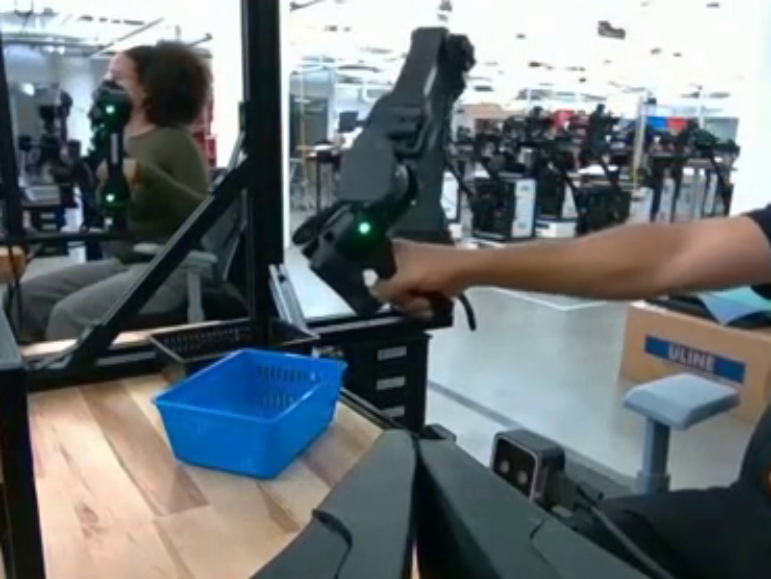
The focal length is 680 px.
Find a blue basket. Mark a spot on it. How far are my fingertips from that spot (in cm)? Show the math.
Where the fingertips would meet: pixel (423, 465), depth: about 11.0 cm
Blue basket: pixel (253, 434), depth: about 52.6 cm
Forward = object depth - fingertip depth = 52.6 - 11.0 = 41.6 cm
Right of the fingertips: about -9.4 cm
Down from the fingertips: about 4.8 cm
Straight-line distance = sqrt(forward^2 + right^2 + down^2) = sqrt(41.6^2 + (-9.4)^2 + 4.8^2) = 42.9 cm
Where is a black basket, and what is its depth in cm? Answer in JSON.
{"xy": [192, 348], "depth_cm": 77.6}
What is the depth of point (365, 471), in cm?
8.6
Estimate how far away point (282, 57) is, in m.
0.747
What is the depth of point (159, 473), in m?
0.542
